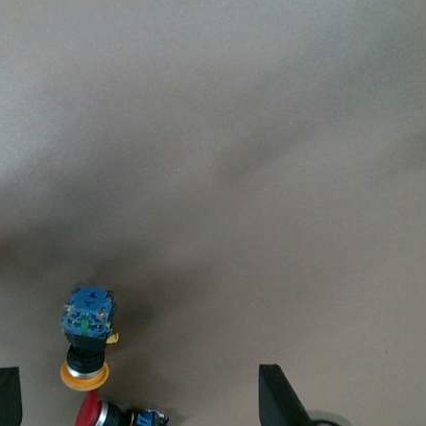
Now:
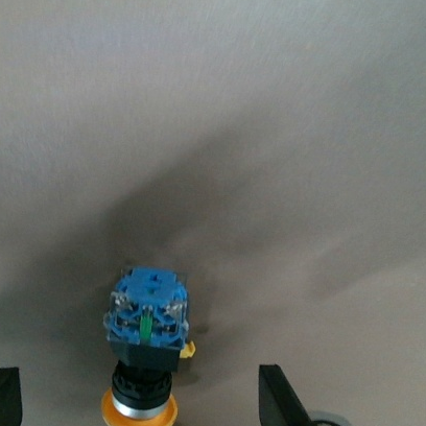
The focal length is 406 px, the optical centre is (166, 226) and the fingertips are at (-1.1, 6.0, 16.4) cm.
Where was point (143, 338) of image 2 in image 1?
[83, 331]
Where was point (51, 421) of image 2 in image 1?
[31, 376]
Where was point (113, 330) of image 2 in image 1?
[65, 326]
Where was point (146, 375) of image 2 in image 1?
[86, 352]
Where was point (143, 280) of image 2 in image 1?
[85, 296]
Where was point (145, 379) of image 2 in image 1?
[85, 355]
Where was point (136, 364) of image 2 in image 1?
[79, 346]
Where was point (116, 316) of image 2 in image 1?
[67, 318]
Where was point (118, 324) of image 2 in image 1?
[68, 322]
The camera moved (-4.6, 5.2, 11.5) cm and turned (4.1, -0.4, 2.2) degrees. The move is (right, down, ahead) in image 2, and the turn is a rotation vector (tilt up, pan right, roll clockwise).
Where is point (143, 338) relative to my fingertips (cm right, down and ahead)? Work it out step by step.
In image 1: (83, 331)
Lens distortion: small
With the camera's turn undone = (83, 331) rotated by (-4.1, 0.4, -2.2) degrees = (89, 366)
Shift in x = 89 - 143 = -54 px
Pixels from centre = 89 - 166 = -77 px
Depth = (focal length * move right - pixels from centre * move ahead) / shift = (406 * (-4.6) - (-77) * 11.5) / (-54) = (-1867.6 - (-885.5)) / (-54) = -982.1 / (-54) = 18.2 cm
Right of the camera = (x - centre x) * depth / focal length = (143 - 166) * 18.2 / 406 = -1.0 cm
Down from the camera = (y - centre y) * depth / focal length = (338 - 226) * 18.2 / 406 = 5.0 cm
Offset = (right, down, depth) - fingertips = (-1.0, 5.0, 18.2) - (-1.1, 6.0, 16.4) = (0.1, -1.0, 1.8) cm
Is that point where the fingertips would close? no
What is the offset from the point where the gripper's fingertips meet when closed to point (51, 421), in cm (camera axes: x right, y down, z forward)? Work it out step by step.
In image 1: (31, 376)
Lens distortion: small, but the shift is too small to rely on once the turn is undone
Depth ~ 24.3 cm
Right of the camera = (x - centre x) * depth / focal length = (51 - 166) * 24.3 / 406 = -6.9 cm
Down from the camera = (y - centre y) * depth / focal length = (421 - 226) * 24.3 / 406 = 11.7 cm
Offset = (right, down, depth) - fingertips = (-6.9, 11.7, 24.3) - (-1.1, 6.0, 16.4) = (-5.8, 5.7, 7.9) cm
Is that point where the fingertips would close? no
